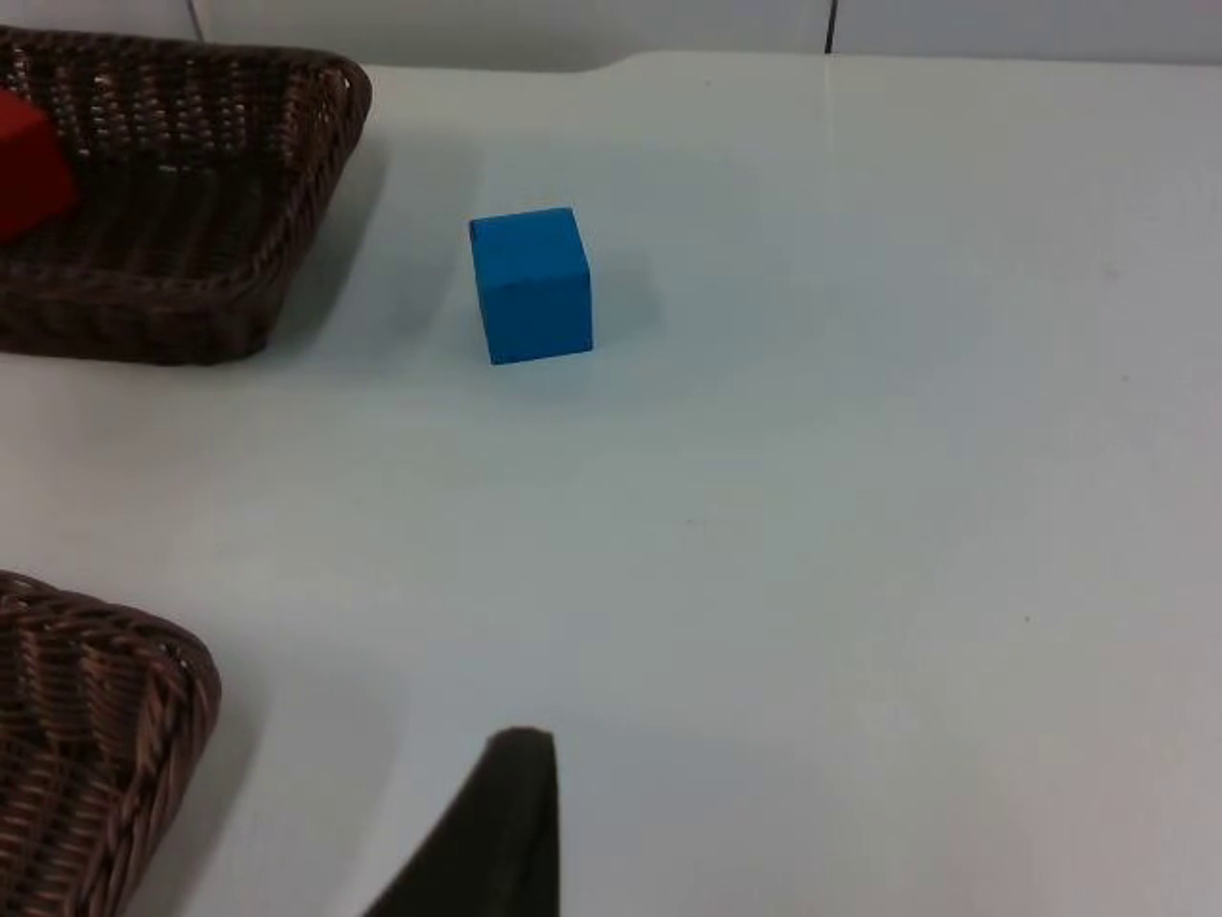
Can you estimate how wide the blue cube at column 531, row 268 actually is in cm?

5.0

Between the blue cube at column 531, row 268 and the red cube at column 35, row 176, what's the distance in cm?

25.8

